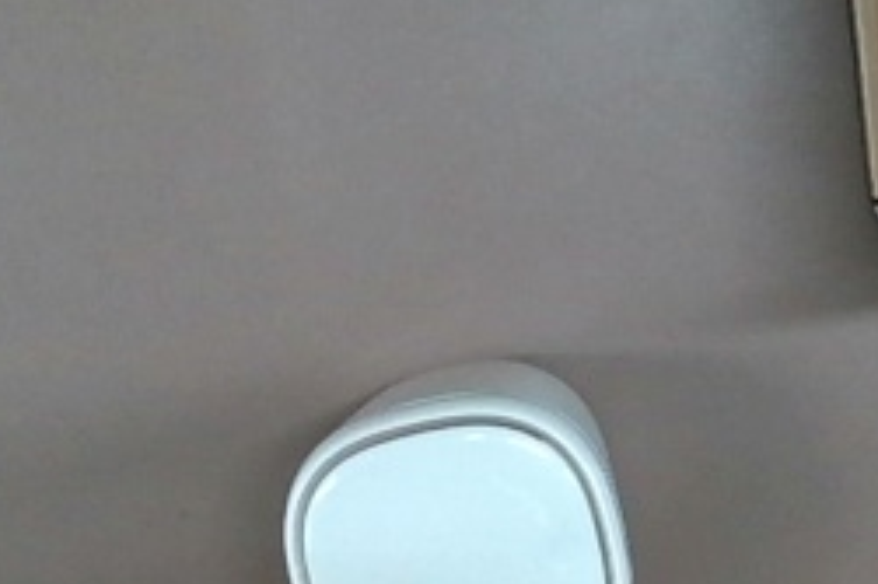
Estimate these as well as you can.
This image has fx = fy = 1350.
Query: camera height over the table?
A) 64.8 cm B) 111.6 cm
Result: A) 64.8 cm
